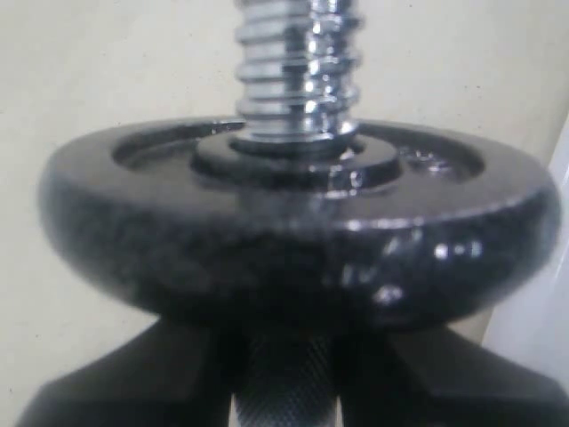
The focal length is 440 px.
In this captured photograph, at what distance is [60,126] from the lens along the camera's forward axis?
0.270 meters

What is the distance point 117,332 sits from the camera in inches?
10.03

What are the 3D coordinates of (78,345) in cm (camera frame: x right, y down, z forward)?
(-12.1, 9.0, 26.2)

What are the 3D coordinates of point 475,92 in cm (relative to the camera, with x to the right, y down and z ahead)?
(8.8, -4.6, 20.1)

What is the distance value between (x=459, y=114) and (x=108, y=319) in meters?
0.222

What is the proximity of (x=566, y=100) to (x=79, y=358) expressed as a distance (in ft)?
0.941

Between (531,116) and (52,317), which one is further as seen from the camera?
(52,317)

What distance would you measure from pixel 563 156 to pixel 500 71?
1.81 inches

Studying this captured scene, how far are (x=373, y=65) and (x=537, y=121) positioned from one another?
77 mm

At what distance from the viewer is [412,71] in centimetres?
21.0

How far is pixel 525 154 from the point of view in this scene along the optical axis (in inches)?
7.54

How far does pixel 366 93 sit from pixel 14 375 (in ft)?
0.879

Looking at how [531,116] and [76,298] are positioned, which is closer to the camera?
[531,116]

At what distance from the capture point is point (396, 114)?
21.1 cm

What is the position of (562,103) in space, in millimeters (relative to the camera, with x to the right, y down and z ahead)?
(122, -39, 193)

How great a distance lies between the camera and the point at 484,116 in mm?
199

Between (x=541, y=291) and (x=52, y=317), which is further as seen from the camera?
(x=52, y=317)

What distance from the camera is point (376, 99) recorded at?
0.705 feet

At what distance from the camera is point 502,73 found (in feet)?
0.651

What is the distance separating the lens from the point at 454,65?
205 mm
